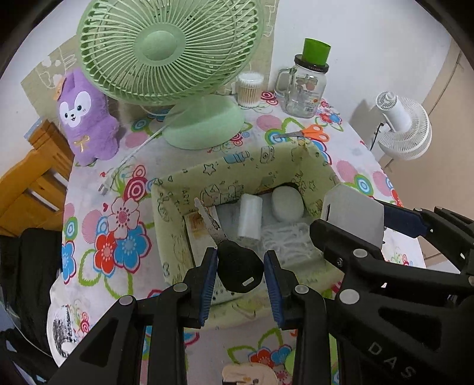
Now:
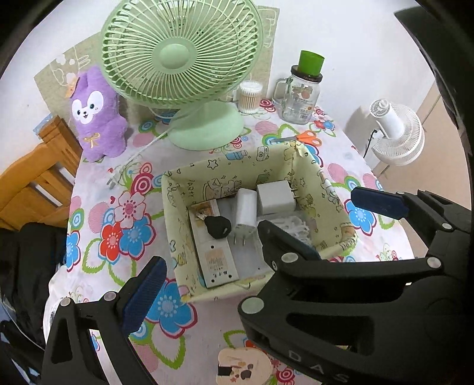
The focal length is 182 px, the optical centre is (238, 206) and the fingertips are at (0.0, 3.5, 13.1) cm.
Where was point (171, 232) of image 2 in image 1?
[164, 253]
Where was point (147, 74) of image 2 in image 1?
[131, 68]
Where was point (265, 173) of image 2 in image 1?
[270, 176]
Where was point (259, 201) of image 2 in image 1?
[264, 208]
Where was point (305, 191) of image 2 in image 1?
[315, 196]
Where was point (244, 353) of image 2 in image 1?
[249, 369]
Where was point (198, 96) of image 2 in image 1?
[191, 90]
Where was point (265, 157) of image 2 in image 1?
[270, 159]
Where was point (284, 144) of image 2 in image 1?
[291, 142]
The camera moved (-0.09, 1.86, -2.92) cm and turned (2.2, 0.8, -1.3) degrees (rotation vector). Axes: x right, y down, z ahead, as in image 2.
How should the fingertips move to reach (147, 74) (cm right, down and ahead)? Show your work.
In image 1: (131, 68)
Lens distortion: too large to triangulate
Depth ≈ 15.6 cm
Right of the camera ≈ -11.0 cm
Down from the camera ≈ -16.0 cm
Offset = (right, down, depth) - fingertips = (-11.0, -16.0, 15.6) - (0.0, 3.5, 13.1) = (-11.0, -19.5, 2.5) cm
Between the fingers? no
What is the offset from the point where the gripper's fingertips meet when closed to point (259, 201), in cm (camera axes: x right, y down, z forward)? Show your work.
In image 1: (264, 208)
Lens distortion: small
Corrected for the turn = (264, 208) rotated by (-2.2, -0.8, 1.3) degrees = (261, 216)
Disparity in y = 216 - 201 = 15 px
Pixels from centre = 216 - 206 = 10 px
Depth = (focal length · move down - pixels from centre · move ahead) / disparity = (182 · 1.86 - 10 · (-2.92)) / 15 = (338.52 - (-29.2)) / 15 = 367.72 / 15 = 24.5 cm
Right of the camera = (x - centre x) · depth / focal length = (259 - 238) · 24.5 / 182 = 2.8 cm
Down from the camera = (y - centre y) · depth / focal length = (201 - 206) · 24.5 / 182 = -0.7 cm
Offset = (right, down, depth) - fingertips = (2.8, -0.7, 24.5) - (0.0, 3.5, 13.1) = (2.8, -4.2, 11.4) cm
Between the fingers? no
